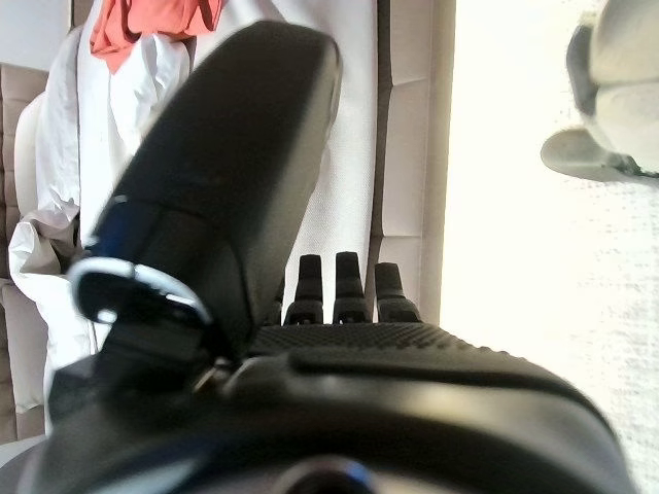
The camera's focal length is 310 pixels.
<question>What's the camera depth reading for the red cloth @ 144,26 (inches)?</question>
<answer>16.8</answer>
<question>How far is the spot at pixel 206,15 away from the red cloth @ 144,26 (inches)?</question>
<answer>3.6</answer>
<question>Give the depth of the spot at pixel 213,24 relative to the camera. I need it in inches.</question>
<answer>16.2</answer>
<question>The spot at pixel 197,32 is less than 8 inches from camera, true? True or false?</question>
<answer>False.</answer>
<question>i need the depth for the spot at pixel 206,15
I need it in inches.</question>
<answer>16.0</answer>
